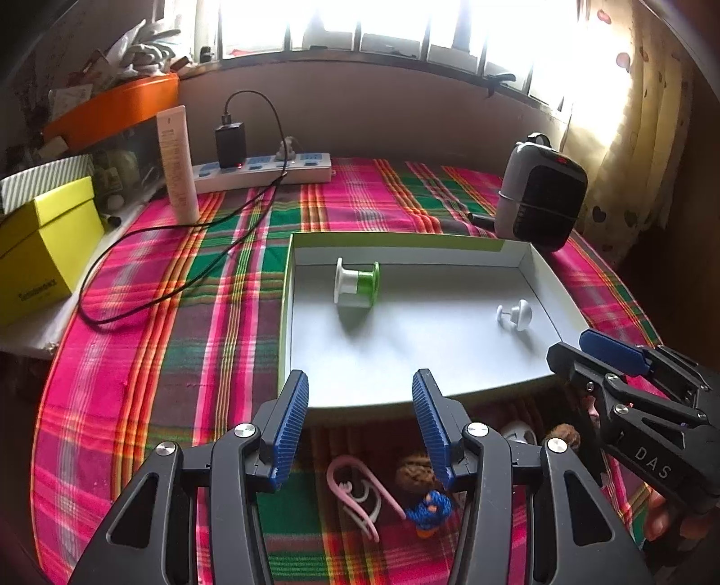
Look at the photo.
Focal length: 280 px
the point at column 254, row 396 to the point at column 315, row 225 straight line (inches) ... 8
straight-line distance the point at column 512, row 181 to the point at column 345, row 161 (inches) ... 12
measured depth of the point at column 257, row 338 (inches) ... 7
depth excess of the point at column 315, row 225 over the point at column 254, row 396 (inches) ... 5
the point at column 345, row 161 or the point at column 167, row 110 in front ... point at column 167, row 110
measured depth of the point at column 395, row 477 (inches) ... 5
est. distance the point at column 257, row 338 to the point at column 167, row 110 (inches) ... 10
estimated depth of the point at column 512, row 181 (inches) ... 10
